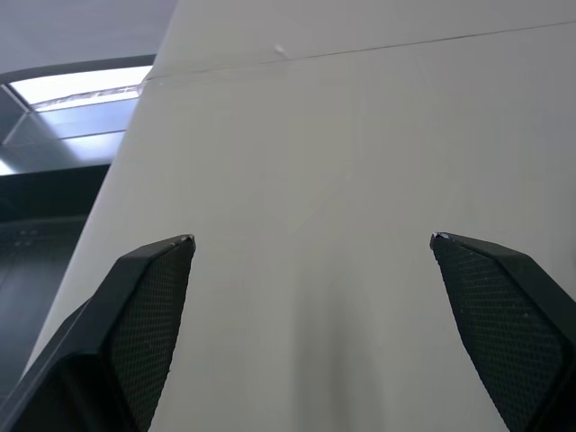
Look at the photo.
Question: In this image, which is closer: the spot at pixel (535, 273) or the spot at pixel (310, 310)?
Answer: the spot at pixel (535, 273)

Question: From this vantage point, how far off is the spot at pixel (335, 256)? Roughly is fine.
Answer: 8 inches

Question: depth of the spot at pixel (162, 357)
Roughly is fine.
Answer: 3 inches

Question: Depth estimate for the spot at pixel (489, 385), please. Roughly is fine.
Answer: 3 inches

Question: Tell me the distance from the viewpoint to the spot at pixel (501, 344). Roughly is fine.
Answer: 3 inches

